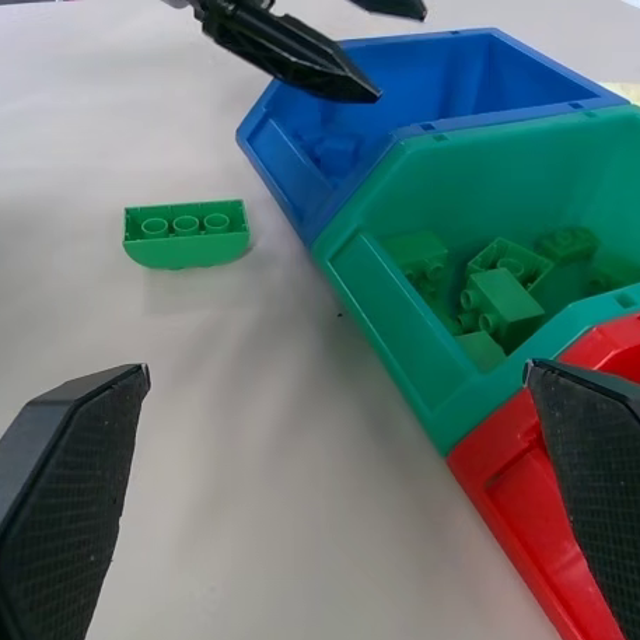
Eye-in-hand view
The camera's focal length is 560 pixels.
How far off is the blue block at column 440, row 94 from whoever took this picture? Round it. Don't use digits.

thirty-six centimetres

From this photo, how wide is the slimmer green block at column 191, row 234? Round it. Don't use digits.

three centimetres

Estimate the physical length of the slimmer green block at column 191, row 234 from the picture. Round it. Don't use digits.

six centimetres

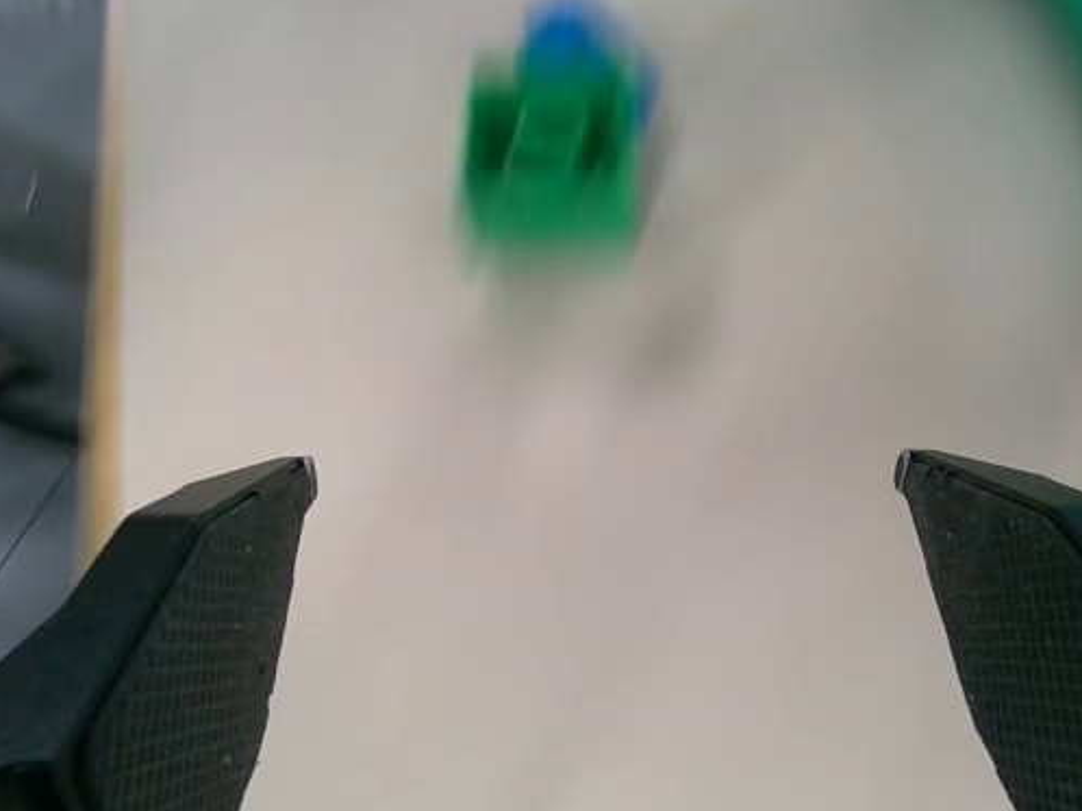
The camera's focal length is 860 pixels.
How far off is the slimmer green block at column 550, row 172 from whoever took this picture? Round it. Don't use digits.

sixteen centimetres

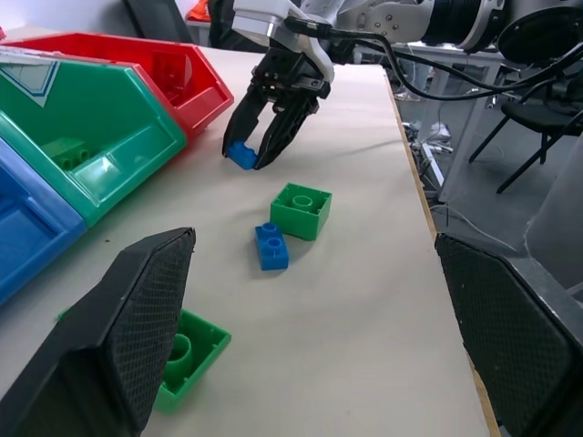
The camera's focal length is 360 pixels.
How far off is the blue brick at column 243, row 155 from whoever took this picture? Round it. Don't use digits.

thirty-one centimetres

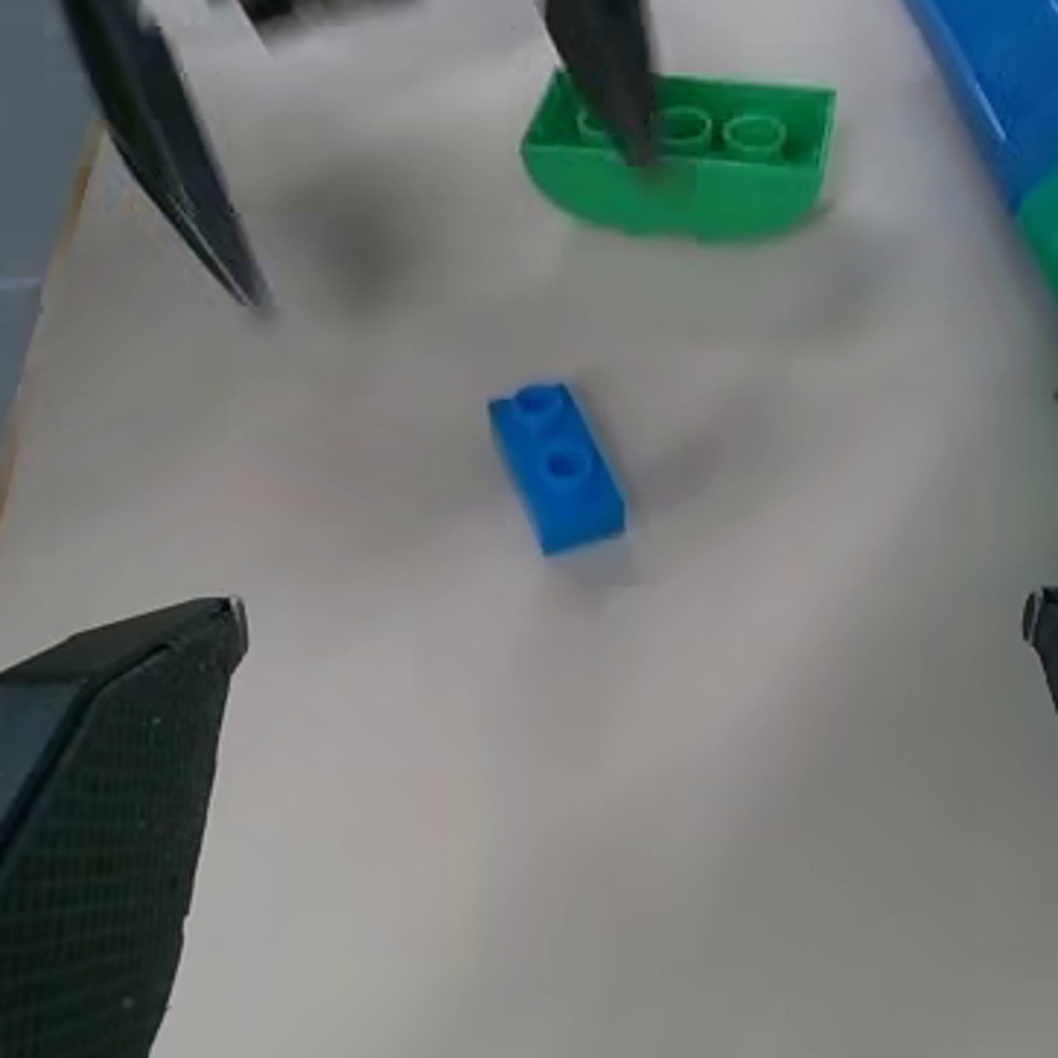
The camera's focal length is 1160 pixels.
How far off is the blue block at column 561, row 479 from whoever took this picture? Round it. Don't use digits.

twenty-one centimetres

